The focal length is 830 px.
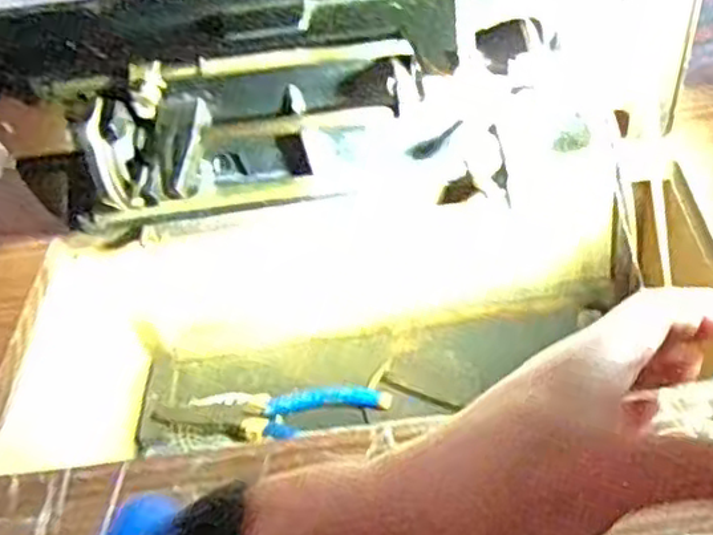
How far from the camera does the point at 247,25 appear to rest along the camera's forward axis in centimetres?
43.9

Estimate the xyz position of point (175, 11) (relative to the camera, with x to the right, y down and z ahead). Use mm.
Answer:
(-92, -134, 432)

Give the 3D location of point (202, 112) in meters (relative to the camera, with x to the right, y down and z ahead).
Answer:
(-0.090, -0.094, 0.502)

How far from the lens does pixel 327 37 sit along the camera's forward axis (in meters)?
0.438

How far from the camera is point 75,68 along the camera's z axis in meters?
0.457

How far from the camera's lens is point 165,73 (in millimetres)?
456

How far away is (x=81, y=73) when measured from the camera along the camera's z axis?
46.3cm

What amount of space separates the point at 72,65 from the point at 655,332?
331 mm

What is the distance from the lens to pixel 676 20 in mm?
448

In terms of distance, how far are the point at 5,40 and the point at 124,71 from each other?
6.0 cm

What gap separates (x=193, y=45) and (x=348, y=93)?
3.72 inches

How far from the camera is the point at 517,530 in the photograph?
26.9cm

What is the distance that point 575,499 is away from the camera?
0.268 meters

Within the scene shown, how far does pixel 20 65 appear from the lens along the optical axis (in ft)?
1.509

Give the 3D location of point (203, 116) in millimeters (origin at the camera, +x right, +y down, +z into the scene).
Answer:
(-89, -92, 503)

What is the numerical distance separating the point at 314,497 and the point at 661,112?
361 mm
